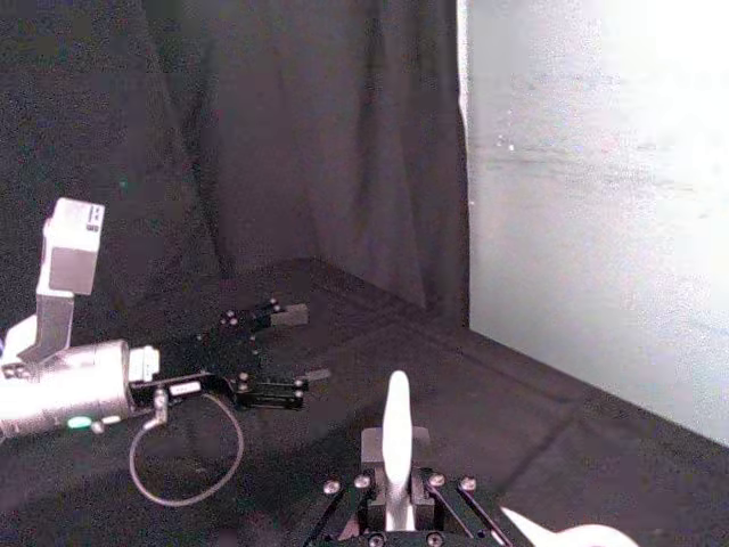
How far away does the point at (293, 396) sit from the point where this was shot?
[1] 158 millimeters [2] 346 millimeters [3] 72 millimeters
2

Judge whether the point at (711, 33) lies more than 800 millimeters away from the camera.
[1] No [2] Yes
1

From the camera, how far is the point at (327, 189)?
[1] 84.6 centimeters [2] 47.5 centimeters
1

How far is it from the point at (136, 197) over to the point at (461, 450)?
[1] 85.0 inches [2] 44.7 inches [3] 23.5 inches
3

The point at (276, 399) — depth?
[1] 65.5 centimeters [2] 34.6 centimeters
2

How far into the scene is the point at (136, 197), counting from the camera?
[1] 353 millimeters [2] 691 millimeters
2

